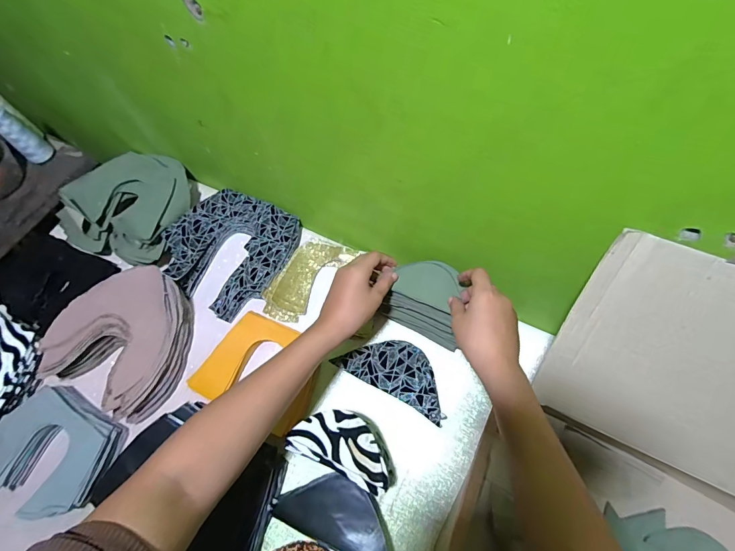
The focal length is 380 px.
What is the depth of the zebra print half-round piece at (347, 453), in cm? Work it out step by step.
Opposite edges: (292, 427), (395, 482)
Physical span ≈ 12.9 cm
Span in the image = sqrt((395 - 292)^2 + (482 - 427)^2) = 117 px
Distance from the camera = focal length * physical span / span in the image = 380 * 12.9 / 117 = 41.9 cm
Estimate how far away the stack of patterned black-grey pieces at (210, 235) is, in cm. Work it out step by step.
Opposite edges: (266, 202), (188, 296)
Physical span ≈ 19.3 cm
Span in the image = sqrt((266 - 188)^2 + (296 - 202)^2) = 122 px
Distance from the camera = focal length * physical span / span in the image = 380 * 19.3 / 122 = 60.1 cm
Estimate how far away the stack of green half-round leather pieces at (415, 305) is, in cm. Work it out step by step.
Opposite edges: (440, 261), (440, 345)
Physical span ≈ 11.1 cm
Span in the image = 345 - 261 = 84 px
Distance from the camera = focal length * physical span / span in the image = 380 * 11.1 / 84 = 50.2 cm
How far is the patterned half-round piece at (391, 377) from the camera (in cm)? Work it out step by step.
Opposite edges: (330, 360), (441, 426)
Physical span ≈ 17.4 cm
Span in the image = sqrt((441 - 330)^2 + (426 - 360)^2) = 129 px
Distance from the camera = focal length * physical span / span in the image = 380 * 17.4 / 129 = 51.3 cm
